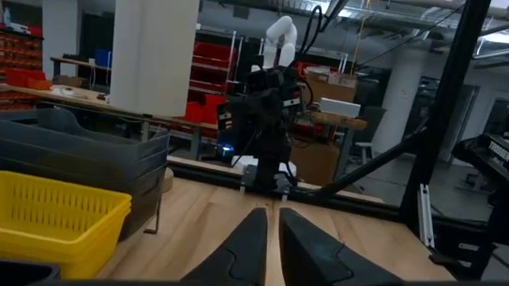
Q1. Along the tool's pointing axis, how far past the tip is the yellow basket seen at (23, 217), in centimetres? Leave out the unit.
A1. 22

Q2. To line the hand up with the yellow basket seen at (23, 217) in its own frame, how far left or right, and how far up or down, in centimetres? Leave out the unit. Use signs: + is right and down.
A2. -28, 12

